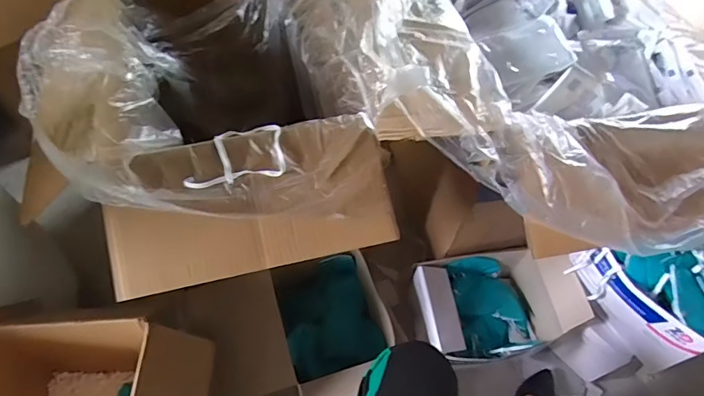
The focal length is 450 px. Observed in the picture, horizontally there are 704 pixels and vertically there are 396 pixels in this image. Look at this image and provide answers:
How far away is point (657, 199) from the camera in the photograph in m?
0.690

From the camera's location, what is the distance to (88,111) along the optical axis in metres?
0.672

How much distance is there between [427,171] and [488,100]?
62.3cm

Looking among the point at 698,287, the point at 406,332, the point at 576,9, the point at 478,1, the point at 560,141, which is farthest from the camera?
the point at 406,332

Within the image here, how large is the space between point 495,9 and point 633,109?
37.6 centimetres

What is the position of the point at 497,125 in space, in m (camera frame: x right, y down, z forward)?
(0.215, -0.108, 0.664)

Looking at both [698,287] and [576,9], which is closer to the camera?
[698,287]

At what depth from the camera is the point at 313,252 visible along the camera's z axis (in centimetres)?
64.2

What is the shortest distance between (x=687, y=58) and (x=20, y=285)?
1.259 meters

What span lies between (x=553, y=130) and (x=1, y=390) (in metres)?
0.976

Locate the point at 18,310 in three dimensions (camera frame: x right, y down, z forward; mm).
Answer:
(-566, 191, 762)

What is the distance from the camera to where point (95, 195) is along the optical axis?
1.976 feet

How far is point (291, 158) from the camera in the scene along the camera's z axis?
0.641 m

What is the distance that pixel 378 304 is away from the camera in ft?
3.118

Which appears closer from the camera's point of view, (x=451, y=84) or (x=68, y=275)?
(x=451, y=84)

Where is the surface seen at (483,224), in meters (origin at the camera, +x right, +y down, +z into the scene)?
(0.252, 0.050, 0.861)

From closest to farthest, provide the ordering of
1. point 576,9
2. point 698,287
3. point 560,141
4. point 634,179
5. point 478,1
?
point 560,141 → point 634,179 → point 698,287 → point 576,9 → point 478,1

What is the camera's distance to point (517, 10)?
909 millimetres

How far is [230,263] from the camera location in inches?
24.23

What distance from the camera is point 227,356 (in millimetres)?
938

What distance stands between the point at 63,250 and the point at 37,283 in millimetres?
108

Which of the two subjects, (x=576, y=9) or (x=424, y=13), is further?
(x=576, y=9)

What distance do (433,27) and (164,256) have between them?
57.6cm
